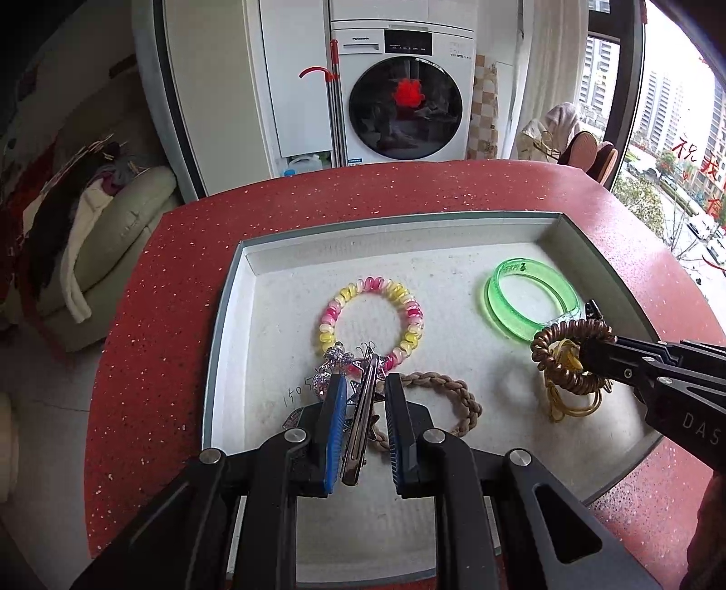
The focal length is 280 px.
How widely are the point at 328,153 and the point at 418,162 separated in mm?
935

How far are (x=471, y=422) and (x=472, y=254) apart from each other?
0.143 meters

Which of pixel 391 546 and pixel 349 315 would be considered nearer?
pixel 391 546

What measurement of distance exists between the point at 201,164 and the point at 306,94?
508mm

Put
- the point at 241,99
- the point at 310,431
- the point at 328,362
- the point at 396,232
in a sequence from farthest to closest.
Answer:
the point at 241,99
the point at 396,232
the point at 328,362
the point at 310,431

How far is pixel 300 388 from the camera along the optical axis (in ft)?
0.504

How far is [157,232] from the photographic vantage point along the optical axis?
29.0cm

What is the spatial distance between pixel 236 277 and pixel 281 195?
18.1 centimetres

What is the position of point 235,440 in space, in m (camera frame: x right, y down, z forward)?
(-0.070, 0.069, 0.127)

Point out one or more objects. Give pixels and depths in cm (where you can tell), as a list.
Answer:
- sofa (114, 218)
- pink-and-yellow spiral tie (334, 309)
- braided brown tie (455, 387)
- green bangle (487, 295)
- thin yellow elastic (571, 411): 12.3 cm
- metal hair clip (359, 431)

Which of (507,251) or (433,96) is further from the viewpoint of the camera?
(433,96)

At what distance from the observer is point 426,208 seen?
0.899 feet

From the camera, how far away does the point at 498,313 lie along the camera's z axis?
6.81 inches

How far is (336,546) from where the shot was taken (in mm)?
99

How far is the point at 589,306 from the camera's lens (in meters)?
0.154

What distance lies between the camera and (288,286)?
20.5 cm

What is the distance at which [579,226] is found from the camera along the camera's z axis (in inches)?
10.36

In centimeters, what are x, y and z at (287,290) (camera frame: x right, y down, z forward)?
(-5.8, -1.5, 20.3)
